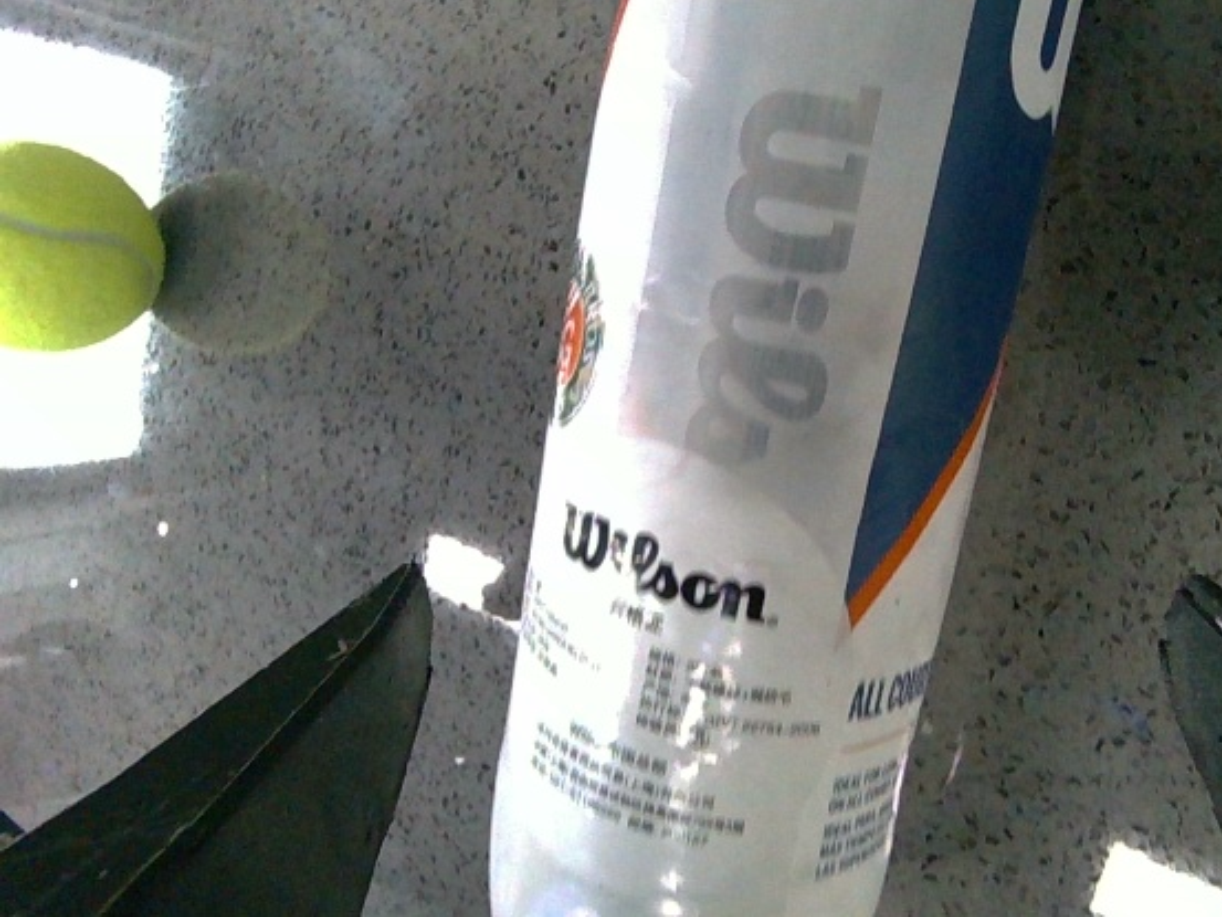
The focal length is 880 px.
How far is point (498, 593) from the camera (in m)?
0.230
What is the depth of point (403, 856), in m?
0.254
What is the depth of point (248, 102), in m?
0.273
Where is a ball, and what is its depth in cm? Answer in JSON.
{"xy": [80, 241], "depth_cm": 25.9}
